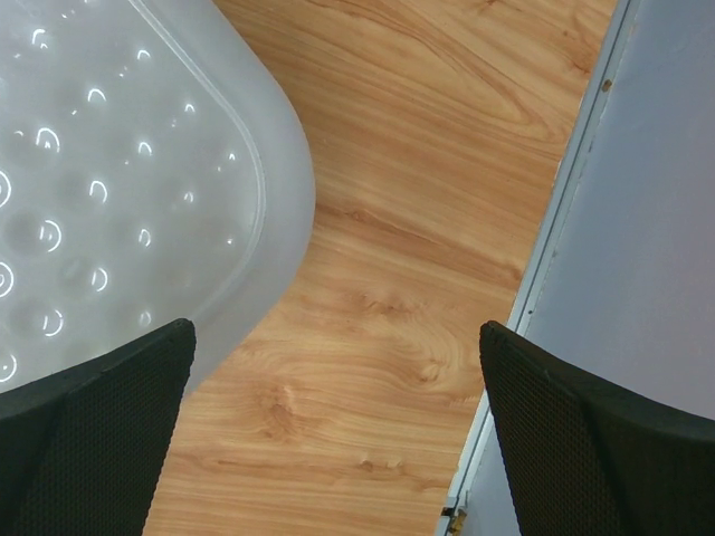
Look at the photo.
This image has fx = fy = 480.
point [530, 354]-point [495, 283] closer to camera: Point [530, 354]
point [364, 304] depth from viewpoint: 33.6 centimetres
less depth (point [507, 163] vs point [329, 150]): Point [329, 150]
point [437, 44] ↔ point [329, 150] distance: 10.6 centimetres
